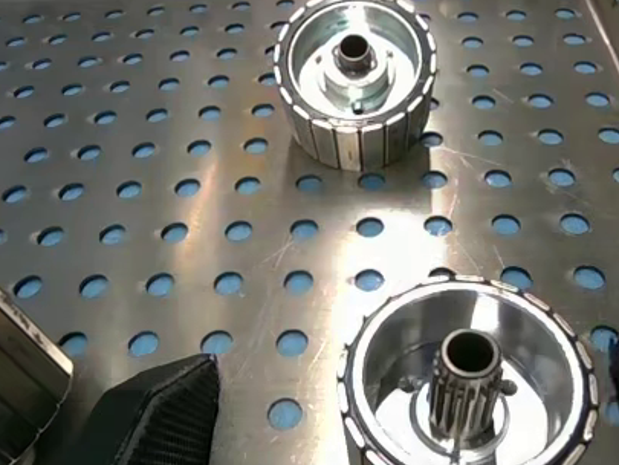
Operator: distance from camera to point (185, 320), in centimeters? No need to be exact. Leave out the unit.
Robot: 13
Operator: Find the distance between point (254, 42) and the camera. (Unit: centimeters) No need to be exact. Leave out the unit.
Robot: 20
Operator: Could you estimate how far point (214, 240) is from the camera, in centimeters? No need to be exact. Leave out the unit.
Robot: 14
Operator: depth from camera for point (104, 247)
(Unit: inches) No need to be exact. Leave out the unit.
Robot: 6
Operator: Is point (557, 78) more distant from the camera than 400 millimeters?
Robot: No.
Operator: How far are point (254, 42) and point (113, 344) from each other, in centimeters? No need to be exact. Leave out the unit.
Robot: 11
